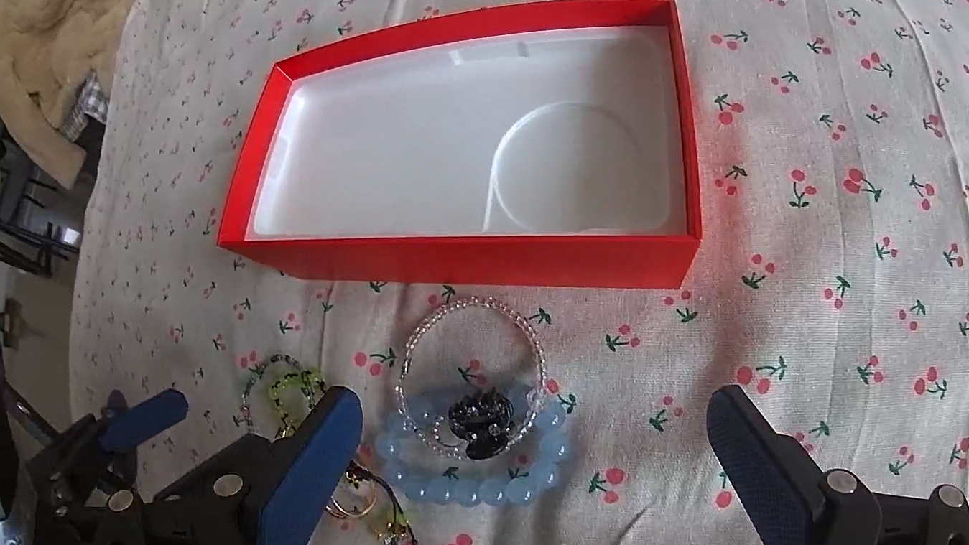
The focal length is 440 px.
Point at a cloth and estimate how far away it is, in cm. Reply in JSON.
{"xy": [873, 141], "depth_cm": 14.5}
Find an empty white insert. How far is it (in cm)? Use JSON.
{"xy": [436, 156], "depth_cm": 15.6}
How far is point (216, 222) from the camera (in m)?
0.216
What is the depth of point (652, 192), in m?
0.133
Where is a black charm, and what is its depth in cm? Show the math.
Position in the image: (478, 417)
Edges: (467, 395), (502, 450)
Apparent span = √((502 - 467)² + (450 - 395)²) = 65 px
Real span ≈ 2.3 cm
Distance = focal length · real span / apparent span = 440 · 2.3 / 65 = 15.6 cm
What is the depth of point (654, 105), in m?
0.139
